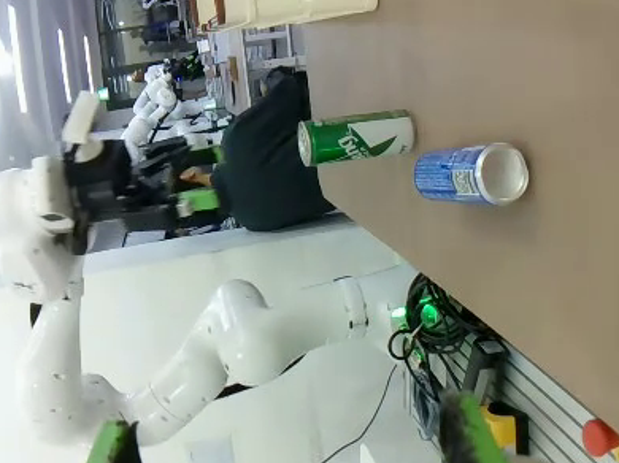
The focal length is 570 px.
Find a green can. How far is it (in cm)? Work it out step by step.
Position in the image: (357, 140)
Endpoints: (298, 145), (415, 132)
Span in the image = √((415 − 298)² + (145 − 132)²) = 118 px
Real span ≈ 14.0 cm
Distance = focal length × real span / span in the image = 570 × 14.0 / 118 = 67.6 cm
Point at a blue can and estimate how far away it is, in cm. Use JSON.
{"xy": [473, 173], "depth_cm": 45.2}
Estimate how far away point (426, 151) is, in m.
0.645
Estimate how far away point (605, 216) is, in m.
0.368
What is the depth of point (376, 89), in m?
0.749
